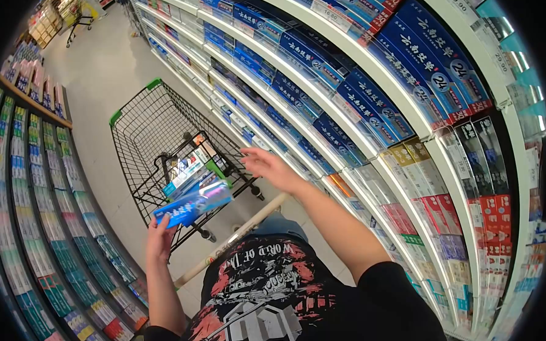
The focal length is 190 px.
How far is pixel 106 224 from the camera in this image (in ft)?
3.46

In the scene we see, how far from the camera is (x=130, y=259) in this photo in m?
1.07

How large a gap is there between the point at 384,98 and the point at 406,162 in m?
0.20

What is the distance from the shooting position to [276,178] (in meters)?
0.39

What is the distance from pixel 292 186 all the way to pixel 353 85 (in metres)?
0.30

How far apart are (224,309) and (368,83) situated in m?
0.55

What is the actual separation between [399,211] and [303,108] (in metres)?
0.55

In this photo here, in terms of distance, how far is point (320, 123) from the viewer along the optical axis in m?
0.66

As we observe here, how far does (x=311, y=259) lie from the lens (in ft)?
1.21

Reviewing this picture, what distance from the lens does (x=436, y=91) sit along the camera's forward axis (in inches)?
9.49

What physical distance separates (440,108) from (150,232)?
0.75 m

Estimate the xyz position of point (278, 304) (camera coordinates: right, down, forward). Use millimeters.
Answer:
(10, 210, 242)

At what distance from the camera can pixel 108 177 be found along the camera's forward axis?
3.843 feet

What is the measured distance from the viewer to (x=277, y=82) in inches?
25.70

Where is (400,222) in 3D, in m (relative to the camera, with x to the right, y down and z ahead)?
(0.534, 0.209, 0.636)

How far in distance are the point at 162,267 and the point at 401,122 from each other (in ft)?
2.33

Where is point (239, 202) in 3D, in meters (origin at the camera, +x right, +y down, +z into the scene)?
(-0.233, 0.219, 1.288)

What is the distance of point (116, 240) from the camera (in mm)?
1085
